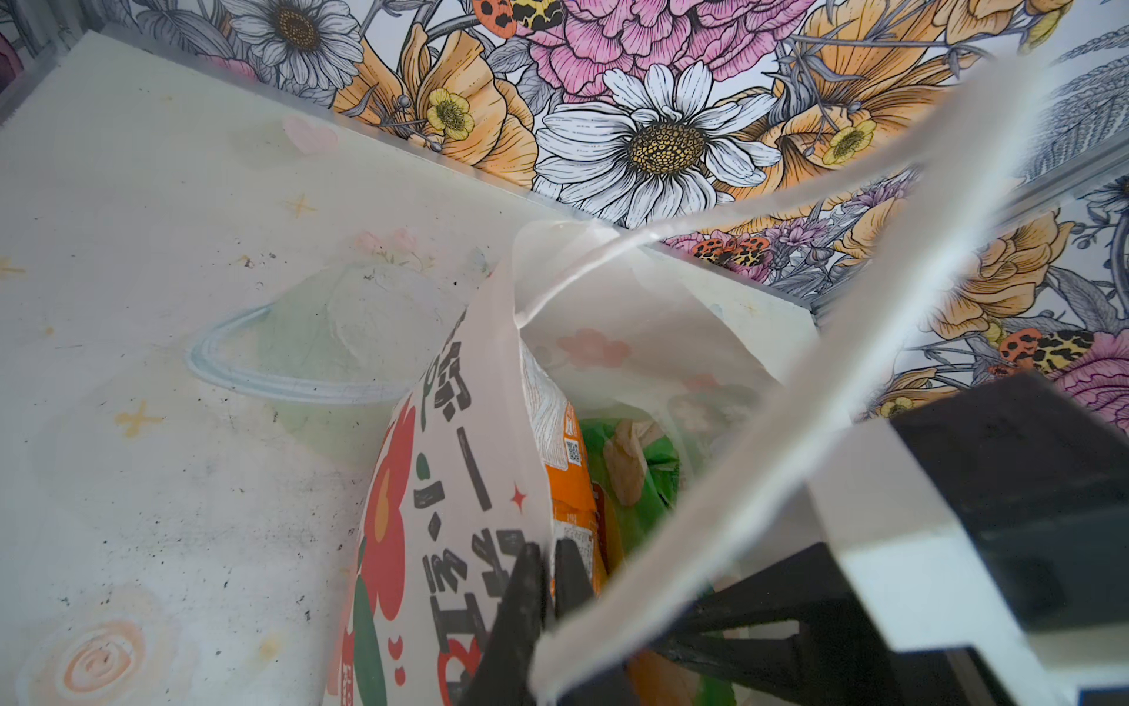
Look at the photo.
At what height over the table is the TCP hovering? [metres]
0.272 metres

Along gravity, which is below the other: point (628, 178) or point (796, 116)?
point (628, 178)

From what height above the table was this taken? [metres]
0.367 metres

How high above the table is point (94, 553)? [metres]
0.000 metres

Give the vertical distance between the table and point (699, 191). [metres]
0.092 metres

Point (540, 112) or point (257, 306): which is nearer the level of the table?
point (257, 306)

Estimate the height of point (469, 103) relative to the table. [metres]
0.063 metres

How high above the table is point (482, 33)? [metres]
0.139 metres

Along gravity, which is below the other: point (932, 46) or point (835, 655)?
point (835, 655)

